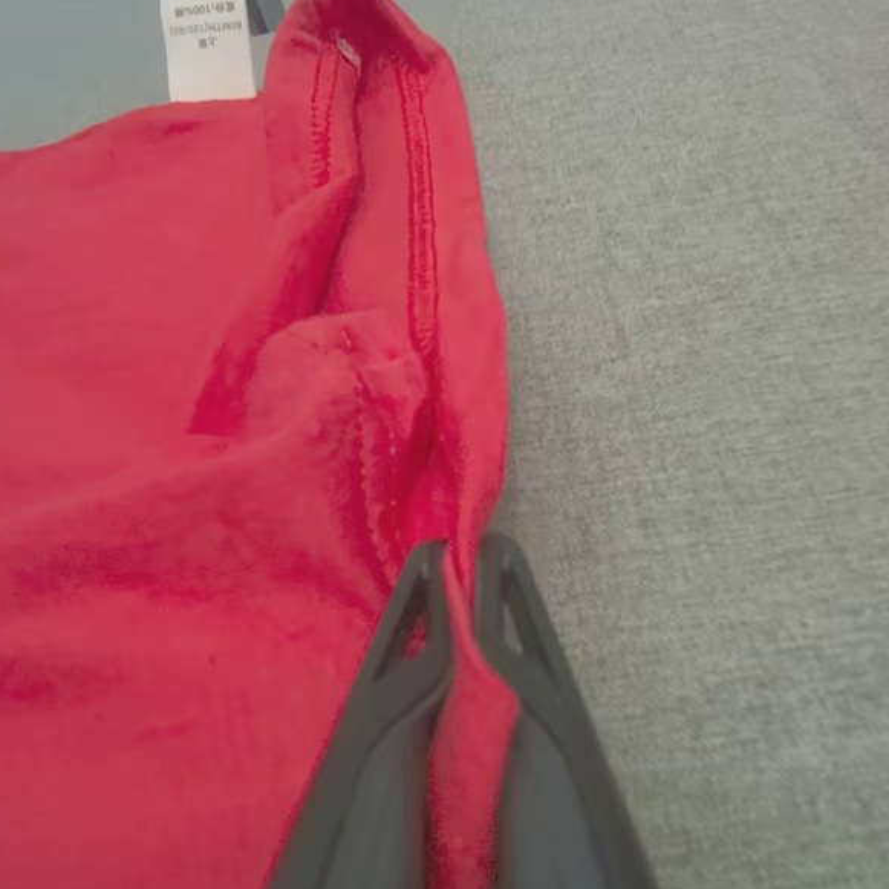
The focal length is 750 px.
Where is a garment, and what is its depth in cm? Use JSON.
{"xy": [17, 430], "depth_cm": 14.8}
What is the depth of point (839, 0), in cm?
20.3
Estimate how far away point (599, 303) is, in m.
0.15
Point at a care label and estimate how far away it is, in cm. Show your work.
Pixel: (208, 32)
Edge pixels: (166, 47), (248, 39)
Size in the image = √((248 − 166)² + (47 − 39)²) = 82 px
True size ≈ 2.6 cm
Depth = focal length × true size / size in the image = 750 × 2.6 / 82 = 23.8 cm
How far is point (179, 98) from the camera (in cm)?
23.2
